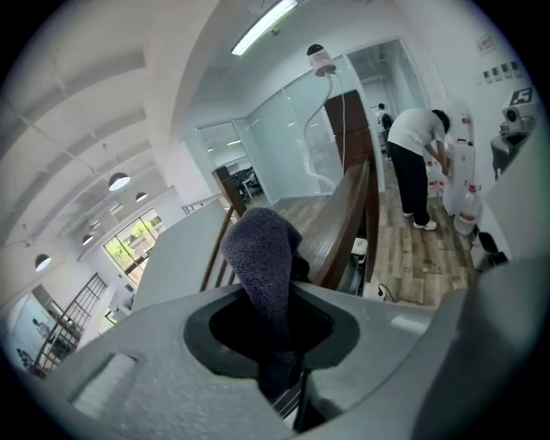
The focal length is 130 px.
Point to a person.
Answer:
[417, 163]

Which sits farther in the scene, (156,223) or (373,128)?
(156,223)

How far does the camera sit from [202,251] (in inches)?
53.24

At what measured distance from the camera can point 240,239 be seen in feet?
0.28

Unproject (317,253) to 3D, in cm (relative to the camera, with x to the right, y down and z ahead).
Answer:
(4.8, 3.9, 13.8)

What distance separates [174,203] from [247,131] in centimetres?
512.3

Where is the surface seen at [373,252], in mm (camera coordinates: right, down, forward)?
(613, 208, 677)

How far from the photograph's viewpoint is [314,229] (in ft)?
0.60

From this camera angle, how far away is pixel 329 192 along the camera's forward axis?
2646mm

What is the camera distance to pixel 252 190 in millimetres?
5299

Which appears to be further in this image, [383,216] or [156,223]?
[156,223]

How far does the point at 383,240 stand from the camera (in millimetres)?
1172

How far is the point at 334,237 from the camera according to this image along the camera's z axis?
5.80 inches

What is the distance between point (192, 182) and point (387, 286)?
12.059 feet

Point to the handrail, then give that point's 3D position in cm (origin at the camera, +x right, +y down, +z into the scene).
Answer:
(339, 228), at (8.5, 1.2, 15.8)

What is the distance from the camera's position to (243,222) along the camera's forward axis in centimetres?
9.1

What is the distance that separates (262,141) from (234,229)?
330.3 cm

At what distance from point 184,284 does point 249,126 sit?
3393mm

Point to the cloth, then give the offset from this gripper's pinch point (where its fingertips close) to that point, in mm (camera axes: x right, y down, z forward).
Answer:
(263, 266), offset (-15, -23, -31)

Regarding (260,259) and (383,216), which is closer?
(260,259)
